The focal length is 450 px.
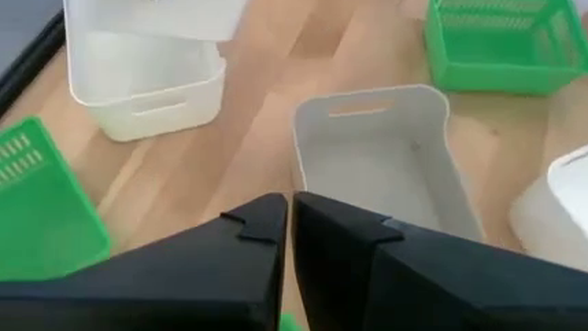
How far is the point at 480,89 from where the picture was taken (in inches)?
20.43

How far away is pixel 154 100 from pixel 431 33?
32.3 centimetres

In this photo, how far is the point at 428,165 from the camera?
0.46 m

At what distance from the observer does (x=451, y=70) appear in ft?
1.57

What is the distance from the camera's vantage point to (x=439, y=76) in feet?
1.63

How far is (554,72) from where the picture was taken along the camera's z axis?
48.3 cm

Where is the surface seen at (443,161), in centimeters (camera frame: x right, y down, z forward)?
(13.6, -0.5, 42.7)

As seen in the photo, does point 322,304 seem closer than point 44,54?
Yes

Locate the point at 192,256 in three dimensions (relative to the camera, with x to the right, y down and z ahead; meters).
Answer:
(-0.014, 0.012, 0.060)

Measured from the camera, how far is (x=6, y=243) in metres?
0.38

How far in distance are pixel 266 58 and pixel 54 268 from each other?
0.32 metres

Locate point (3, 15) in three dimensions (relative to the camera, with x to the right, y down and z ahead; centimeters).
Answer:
(-117.1, -60.1, 162.7)

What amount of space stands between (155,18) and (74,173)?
0.652 ft

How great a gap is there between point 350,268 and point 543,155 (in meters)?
0.51

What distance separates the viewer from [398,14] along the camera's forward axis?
58.1cm

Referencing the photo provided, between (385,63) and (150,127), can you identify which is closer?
(150,127)

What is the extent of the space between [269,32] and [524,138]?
0.31 m

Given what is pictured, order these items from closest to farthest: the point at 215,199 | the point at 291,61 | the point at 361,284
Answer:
the point at 361,284 → the point at 215,199 → the point at 291,61

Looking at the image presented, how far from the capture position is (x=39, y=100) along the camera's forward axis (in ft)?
1.49

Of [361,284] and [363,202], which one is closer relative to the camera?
[361,284]

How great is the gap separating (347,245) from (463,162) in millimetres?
445

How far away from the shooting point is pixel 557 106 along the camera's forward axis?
1.763 ft

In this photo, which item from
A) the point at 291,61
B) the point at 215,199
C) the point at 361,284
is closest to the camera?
the point at 361,284
